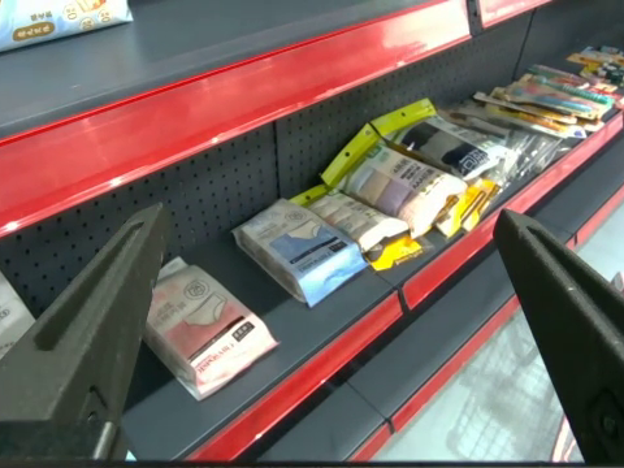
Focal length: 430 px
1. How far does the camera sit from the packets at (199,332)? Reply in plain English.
The distance between the camera and the packets at (199,332) comes out to 57.1 centimetres.
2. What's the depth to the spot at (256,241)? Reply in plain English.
From where the picture was taken, the spot at (256,241) is about 70.3 centimetres away.
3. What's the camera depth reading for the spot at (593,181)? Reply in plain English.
The distance from the camera to the spot at (593,181) is 151.1 centimetres.
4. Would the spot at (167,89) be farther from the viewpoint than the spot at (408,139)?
No
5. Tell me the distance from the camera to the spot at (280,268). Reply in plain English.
Looking through the camera, the spot at (280,268) is about 66.3 centimetres away.
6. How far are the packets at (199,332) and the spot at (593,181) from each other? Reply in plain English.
Going straight from the packets at (199,332) to the spot at (593,181) covers 150.0 centimetres.
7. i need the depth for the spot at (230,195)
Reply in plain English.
The spot at (230,195) lies at roughly 77.7 centimetres from the camera.
